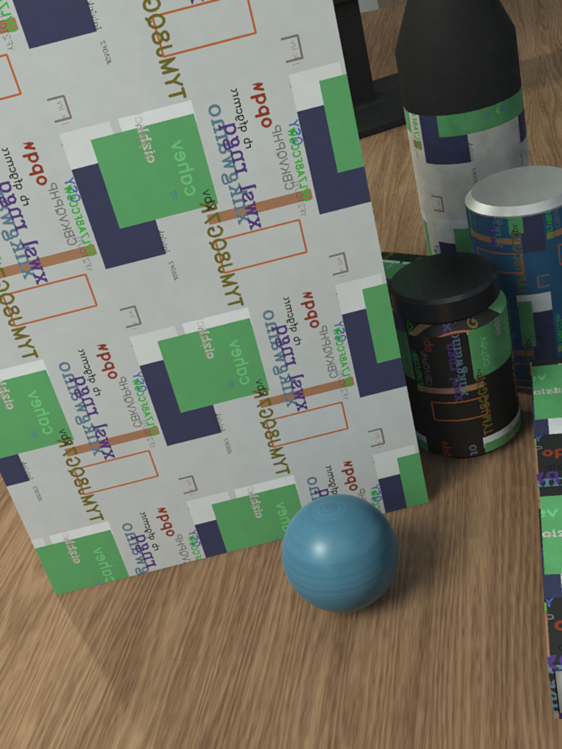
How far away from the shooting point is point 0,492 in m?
0.65

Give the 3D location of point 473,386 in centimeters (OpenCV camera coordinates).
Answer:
(10.3, 0.7, 53.9)

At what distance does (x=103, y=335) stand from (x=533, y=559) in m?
0.23

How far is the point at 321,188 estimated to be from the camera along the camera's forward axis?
45.1cm

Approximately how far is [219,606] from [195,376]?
12.0cm

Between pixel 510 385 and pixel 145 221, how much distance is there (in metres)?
0.23

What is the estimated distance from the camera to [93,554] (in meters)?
0.54

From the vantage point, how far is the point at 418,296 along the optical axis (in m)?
0.53

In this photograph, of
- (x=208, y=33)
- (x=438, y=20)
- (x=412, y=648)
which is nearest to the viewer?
(x=208, y=33)

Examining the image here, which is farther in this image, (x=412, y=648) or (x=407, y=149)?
(x=407, y=149)

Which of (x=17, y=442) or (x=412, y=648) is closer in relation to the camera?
(x=412, y=648)

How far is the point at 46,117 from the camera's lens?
0.42m

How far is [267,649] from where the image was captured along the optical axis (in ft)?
1.57

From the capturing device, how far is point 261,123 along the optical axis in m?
0.43

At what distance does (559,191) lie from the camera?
0.56 m

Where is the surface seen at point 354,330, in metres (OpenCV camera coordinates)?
(0.036, -0.022, 0.488)

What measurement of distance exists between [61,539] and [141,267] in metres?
0.16
